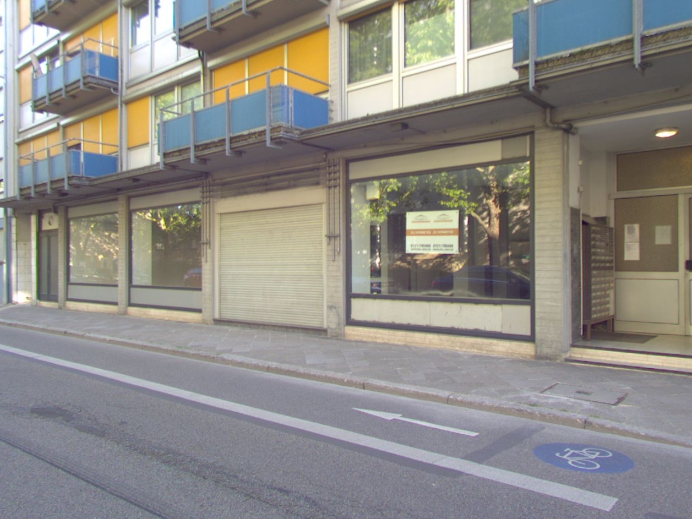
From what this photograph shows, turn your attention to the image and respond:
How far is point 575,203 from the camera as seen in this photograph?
26.7 ft

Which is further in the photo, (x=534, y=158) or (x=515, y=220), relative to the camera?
(x=515, y=220)

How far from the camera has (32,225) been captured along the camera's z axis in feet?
68.5

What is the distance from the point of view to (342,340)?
33.9ft

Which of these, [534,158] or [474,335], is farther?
[474,335]

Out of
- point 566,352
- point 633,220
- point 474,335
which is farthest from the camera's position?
point 633,220

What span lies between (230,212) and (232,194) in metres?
0.47

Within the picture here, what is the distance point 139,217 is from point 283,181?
6.36m

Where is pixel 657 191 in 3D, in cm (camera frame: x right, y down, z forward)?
(515, -110, 939)

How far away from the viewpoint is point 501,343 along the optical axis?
28.0ft

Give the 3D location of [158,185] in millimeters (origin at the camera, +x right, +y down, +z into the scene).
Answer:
(-4891, -1877, 14066)

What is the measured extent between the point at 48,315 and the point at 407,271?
11.9 m

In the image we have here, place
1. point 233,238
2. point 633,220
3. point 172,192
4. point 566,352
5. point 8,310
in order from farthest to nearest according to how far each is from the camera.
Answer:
1. point 8,310
2. point 172,192
3. point 233,238
4. point 633,220
5. point 566,352

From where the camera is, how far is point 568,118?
7931 mm

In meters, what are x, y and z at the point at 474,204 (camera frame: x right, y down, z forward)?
(3.32, -1.39, 14.48)

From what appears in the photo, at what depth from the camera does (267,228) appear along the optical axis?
1181 centimetres

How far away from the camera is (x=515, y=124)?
840cm

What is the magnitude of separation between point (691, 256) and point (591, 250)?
74.8 inches

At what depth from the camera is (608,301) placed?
32.3 feet

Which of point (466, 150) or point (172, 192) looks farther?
point (172, 192)

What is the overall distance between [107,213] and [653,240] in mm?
14035

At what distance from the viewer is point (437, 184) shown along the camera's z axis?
10680 mm

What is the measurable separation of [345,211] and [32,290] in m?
14.6
